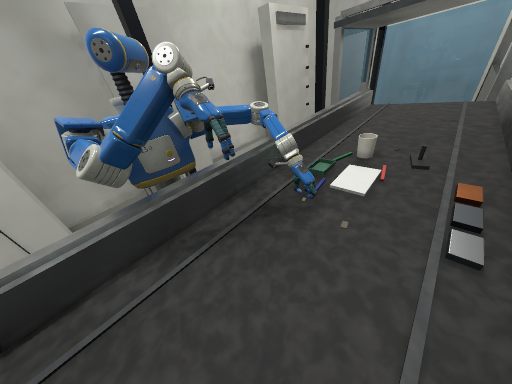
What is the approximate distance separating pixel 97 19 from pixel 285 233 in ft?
9.163

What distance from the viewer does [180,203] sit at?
0.674 meters

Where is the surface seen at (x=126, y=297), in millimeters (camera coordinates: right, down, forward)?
(-369, 300, 511)

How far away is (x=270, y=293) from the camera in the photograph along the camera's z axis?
17.94 inches

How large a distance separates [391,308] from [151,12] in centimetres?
324.9

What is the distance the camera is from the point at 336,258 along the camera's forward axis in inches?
19.94

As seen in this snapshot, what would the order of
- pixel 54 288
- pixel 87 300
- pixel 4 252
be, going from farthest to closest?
pixel 4 252 → pixel 87 300 → pixel 54 288

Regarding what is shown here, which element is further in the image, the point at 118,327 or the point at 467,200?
the point at 467,200

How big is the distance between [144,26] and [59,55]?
91.6 centimetres

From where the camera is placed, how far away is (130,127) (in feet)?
1.399

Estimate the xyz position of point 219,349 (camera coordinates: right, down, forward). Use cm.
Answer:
(-7.7, 33.1, 37.7)

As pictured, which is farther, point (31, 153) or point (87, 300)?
point (31, 153)

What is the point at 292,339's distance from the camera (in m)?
0.371

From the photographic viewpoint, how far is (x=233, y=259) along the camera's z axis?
0.560 meters

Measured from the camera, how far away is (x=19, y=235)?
1645mm

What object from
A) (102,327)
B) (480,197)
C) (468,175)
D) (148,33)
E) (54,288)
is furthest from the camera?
(148,33)

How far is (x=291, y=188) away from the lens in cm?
83.8

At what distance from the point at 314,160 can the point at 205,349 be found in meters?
0.934

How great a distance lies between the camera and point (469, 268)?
429 millimetres

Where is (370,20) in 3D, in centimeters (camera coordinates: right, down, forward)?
(130.4, -195.3, 204.5)

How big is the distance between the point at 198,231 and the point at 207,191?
0.164m

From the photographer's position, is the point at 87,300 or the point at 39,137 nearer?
the point at 87,300

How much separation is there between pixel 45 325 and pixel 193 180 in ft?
1.851
